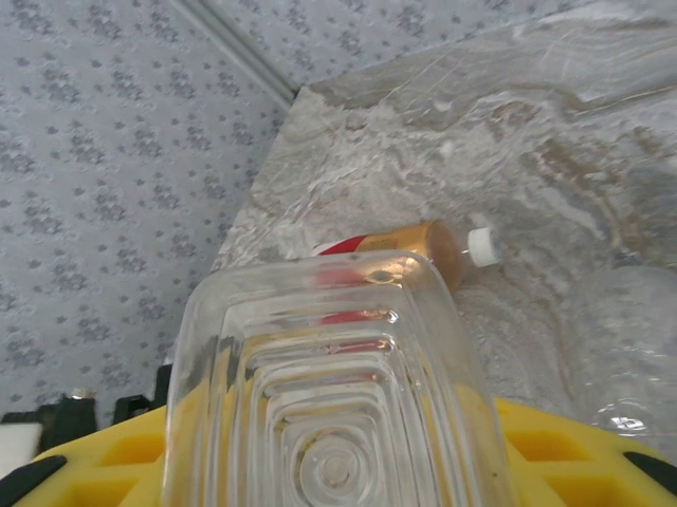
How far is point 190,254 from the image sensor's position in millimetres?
711

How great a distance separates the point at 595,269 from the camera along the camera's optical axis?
0.301m

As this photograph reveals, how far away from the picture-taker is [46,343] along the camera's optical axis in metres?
0.576

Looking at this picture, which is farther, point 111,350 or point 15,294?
point 111,350

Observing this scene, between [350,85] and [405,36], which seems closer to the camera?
[405,36]

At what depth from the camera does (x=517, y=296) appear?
0.330 metres

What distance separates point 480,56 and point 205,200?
48.6cm

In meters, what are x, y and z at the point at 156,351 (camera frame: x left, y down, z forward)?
(0.307, 0.162, 0.685)

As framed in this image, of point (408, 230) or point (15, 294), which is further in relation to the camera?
point (15, 294)

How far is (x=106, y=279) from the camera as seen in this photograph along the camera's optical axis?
621 mm

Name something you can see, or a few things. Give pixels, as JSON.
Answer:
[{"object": "clear ribbed square bottle", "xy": [333, 401]}]

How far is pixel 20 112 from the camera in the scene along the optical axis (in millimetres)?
533

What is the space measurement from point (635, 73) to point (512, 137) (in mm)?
107

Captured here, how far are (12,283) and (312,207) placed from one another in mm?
412

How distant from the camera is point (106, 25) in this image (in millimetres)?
589

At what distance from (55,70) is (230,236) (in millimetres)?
325

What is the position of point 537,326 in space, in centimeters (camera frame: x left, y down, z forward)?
(-14.9, 5.5, 31.0)

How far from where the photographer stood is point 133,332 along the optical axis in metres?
0.656
